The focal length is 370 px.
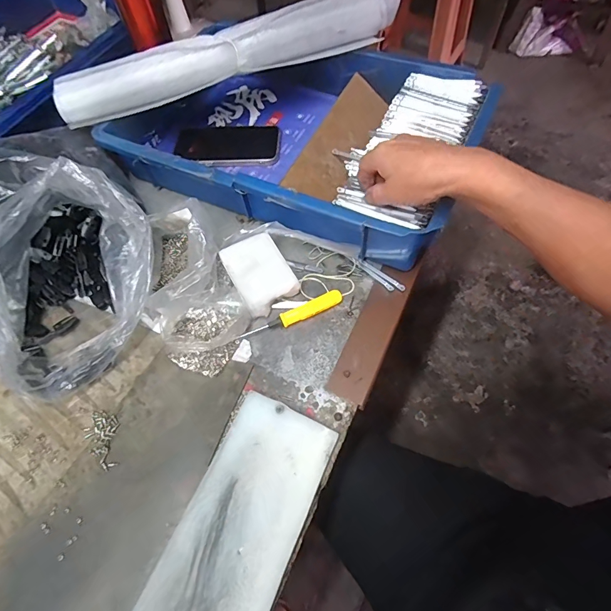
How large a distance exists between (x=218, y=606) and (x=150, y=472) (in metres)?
0.119

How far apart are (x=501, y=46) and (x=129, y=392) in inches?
75.70

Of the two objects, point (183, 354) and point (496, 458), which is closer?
point (183, 354)

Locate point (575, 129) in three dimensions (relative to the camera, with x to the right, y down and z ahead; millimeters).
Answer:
(1060, -691, 1465)

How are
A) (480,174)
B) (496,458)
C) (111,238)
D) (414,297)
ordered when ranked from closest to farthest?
(480,174)
(111,238)
(496,458)
(414,297)

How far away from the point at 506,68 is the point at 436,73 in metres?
1.457

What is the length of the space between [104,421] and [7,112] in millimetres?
413

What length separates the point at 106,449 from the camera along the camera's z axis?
1.132 feet

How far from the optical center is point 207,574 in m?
0.287

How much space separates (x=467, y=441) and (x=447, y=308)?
14.30 inches

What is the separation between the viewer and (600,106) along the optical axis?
1.403 m

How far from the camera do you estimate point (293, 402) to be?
1.169ft

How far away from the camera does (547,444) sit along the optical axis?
90.2cm

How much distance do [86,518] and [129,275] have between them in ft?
0.733

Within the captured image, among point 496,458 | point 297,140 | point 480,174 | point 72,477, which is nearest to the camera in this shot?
point 480,174

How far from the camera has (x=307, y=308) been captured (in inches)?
15.33

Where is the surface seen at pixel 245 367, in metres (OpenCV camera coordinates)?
(-0.061, 0.062, 0.376)

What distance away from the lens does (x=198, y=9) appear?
179.9cm

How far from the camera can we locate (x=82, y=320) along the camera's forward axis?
40.9 centimetres

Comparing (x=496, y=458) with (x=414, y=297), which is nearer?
(x=496, y=458)

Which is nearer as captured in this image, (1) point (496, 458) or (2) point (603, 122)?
(1) point (496, 458)

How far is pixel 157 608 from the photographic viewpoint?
0.923ft

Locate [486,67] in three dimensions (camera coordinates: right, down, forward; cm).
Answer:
(76.2, -99.9, 157.1)
